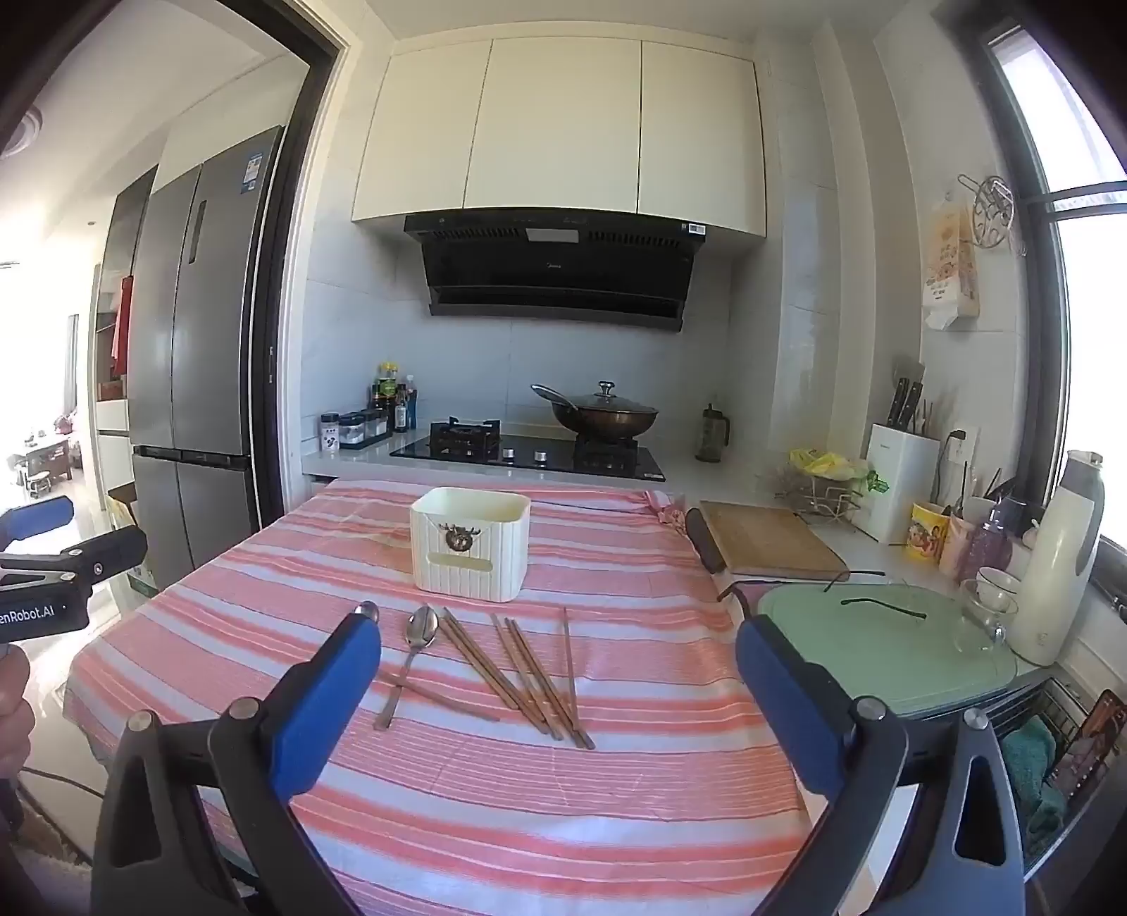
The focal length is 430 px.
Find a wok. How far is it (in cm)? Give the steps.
Pixel: (608, 418)
Endpoints: (553, 413), (656, 409)
Apparent span = √((656 − 553)² + (413 − 409)²) = 103 px
True span ≈ 30.1 cm
Distance from the camera = focal length × true span / apparent span = 430 × 30.1 / 103 = 125.7 cm
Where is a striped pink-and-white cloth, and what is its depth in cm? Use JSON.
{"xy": [444, 812], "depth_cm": 26.5}
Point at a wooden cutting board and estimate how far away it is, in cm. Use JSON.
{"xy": [761, 542], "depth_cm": 67.7}
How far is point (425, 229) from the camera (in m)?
1.08
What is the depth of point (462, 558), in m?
0.59
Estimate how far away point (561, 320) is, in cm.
147.3
